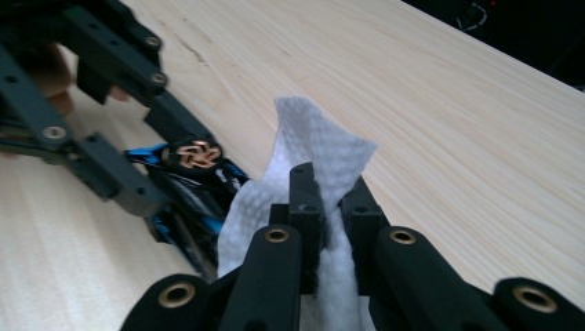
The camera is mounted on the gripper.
| estimated 3D distance, the spot at pixel x=455, y=218 to the white wipe located at x=333, y=152 | 15 centimeters |
| d_depth(the spot at pixel x=432, y=18, the white wipe located at x=333, y=152) | 33 centimeters |
| the spot at pixel x=511, y=24 z distance from camera | 139 centimeters |
| camera-to-spot at pixel x=22, y=128 distance | 11 centimeters |
| camera range to the spot at pixel x=243, y=62 | 29 centimeters |
| point-to-point distance the spot at pixel x=432, y=18–the spot at pixel x=243, y=62 | 30 centimeters |
| the spot at pixel x=141, y=59 distance from the spot at pixel x=511, y=24 | 177 centimeters |
| closer one (the spot at pixel x=455, y=218, the spot at pixel x=141, y=59) | the spot at pixel x=141, y=59 |
